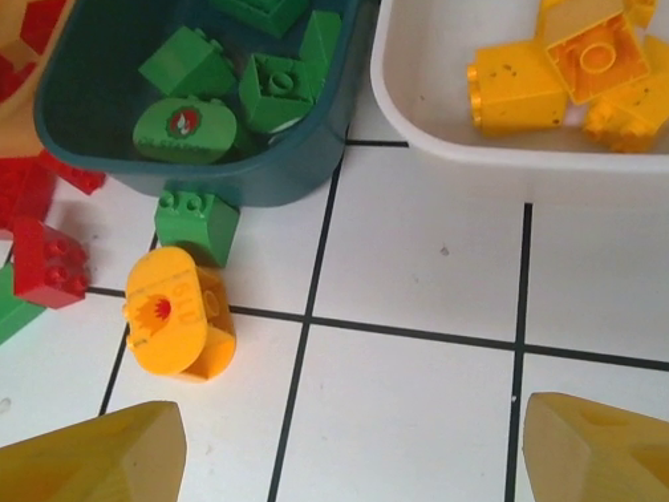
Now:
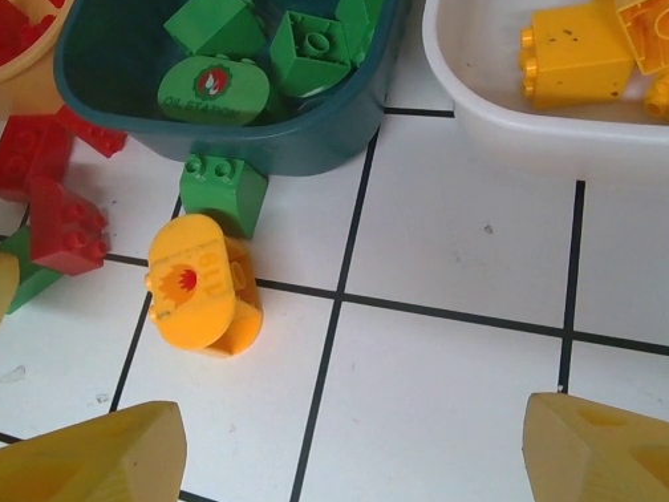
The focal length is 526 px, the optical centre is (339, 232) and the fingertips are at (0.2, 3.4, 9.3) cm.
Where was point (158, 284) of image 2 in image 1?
[135, 314]
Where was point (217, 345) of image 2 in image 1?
[192, 371]
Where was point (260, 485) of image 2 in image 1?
out of view
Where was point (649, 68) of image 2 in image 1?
[580, 98]
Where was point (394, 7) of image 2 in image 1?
[347, 47]
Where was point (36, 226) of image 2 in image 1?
[19, 263]
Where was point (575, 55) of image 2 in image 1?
[514, 88]
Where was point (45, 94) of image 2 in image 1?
[27, 138]
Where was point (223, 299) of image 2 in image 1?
[196, 326]
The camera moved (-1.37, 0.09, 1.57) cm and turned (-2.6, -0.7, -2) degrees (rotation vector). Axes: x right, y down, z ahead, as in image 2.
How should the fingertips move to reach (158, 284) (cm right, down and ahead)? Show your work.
Match in image 1: (135, 314)
Lens distortion: small
Corrected for the turn = (135, 314) rotated by (2.6, 0.7, 2) degrees = (141, 282)
Parallax in x = 141 − 158 = -17 px
Pixels from centre = 141 − 339 = -198 px
Depth = (focal length × move right − pixels from centre × move ahead) ÷ parallax = (526 × (-1.37) − (-198) × 1.57) ÷ (-17) = (-720.62 − (-310.86)) ÷ (-17) = -409.76 ÷ (-17) = 24.1 cm
Right of the camera = (x − centre x) × depth ÷ focal length = (158 − 339) × 24.1 ÷ 526 = -8.3 cm
Down from the camera = (y − centre y) × depth ÷ focal length = (284 − 232) × 24.1 ÷ 526 = 2.4 cm
Offset = (right, down, depth) − fingertips = (-8.3, 2.4, 24.1) − (0.2, 3.4, 9.3) = (-8.5, -1.0, 14.8) cm
Between the fingers? no
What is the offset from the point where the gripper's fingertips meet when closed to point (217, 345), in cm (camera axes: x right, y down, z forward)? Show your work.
Match in image 1: (192, 371)
Lens distortion: small
Corrected for the turn = (192, 371) rotated by (2.6, 0.7, 2) degrees = (196, 340)
Parallax in x = 196 − 217 = -21 px
Pixels from centre = 196 − 339 = -143 px
Depth = (focal length × move right − pixels from centre × move ahead) ÷ parallax = (526 × (-1.37) − (-143) × 1.57) ÷ (-21) = (-720.62 − (-224.51)) ÷ (-21) = -496.11 ÷ (-21) = 23.6 cm
Right of the camera = (x − centre x) × depth ÷ focal length = (217 − 339) × 23.6 ÷ 526 = -5.5 cm
Down from the camera = (y − centre y) × depth ÷ focal length = (345 − 232) × 23.6 ÷ 526 = 5.1 cm
Offset = (right, down, depth) − fingertips = (-5.5, 5.1, 23.6) − (0.2, 3.4, 9.3) = (-5.7, 1.7, 14.3) cm
Between the fingers? no
